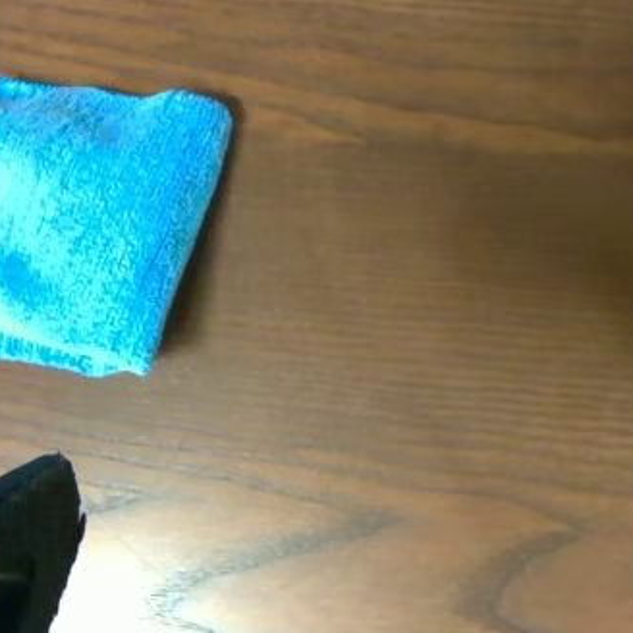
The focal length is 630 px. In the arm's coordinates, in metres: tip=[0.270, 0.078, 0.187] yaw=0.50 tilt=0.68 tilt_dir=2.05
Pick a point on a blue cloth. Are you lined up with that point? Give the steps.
Blue cloth: pixel (49, 178)
Spot straight below the gripper: (370, 468)
Gap right in the image ≈ -0.139 m
Gap up in the image ≈ 0.119 m
Image right, in the arm's axes = (cos(yaw), sin(yaw)) = (cos(0.50), sin(0.50)) = (0.878, 0.479)
Image up, in the arm's axes = (-sin(yaw), cos(yaw)) = (-0.479, 0.878)
Move = gap right · image right + gap up · image up = -0.139 · (0.878, 0.479) + 0.119 · (-0.479, 0.878) = (-0.179, 0.038) m
New position = tip + move = (0.270, 0.078) + (-0.179, 0.038) = (0.091, 0.116) m
Length of the move = √((-0.179)² + 0.038²) = 0.183 m
Lined up (within 0.02 m)? 0.183 ≥ 0.02, so no
